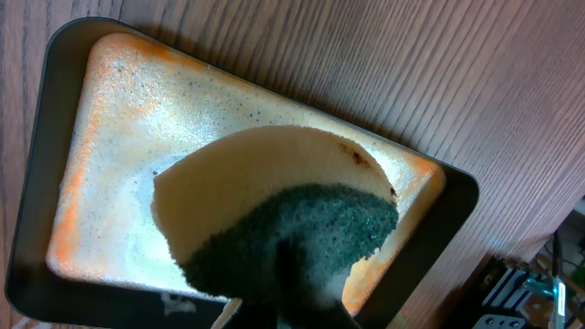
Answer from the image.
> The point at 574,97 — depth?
24.1 cm
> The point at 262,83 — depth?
18.6 cm
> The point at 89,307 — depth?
20.1 cm
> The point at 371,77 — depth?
20.0 cm
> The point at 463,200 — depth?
22.0 cm
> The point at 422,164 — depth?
22.9 cm
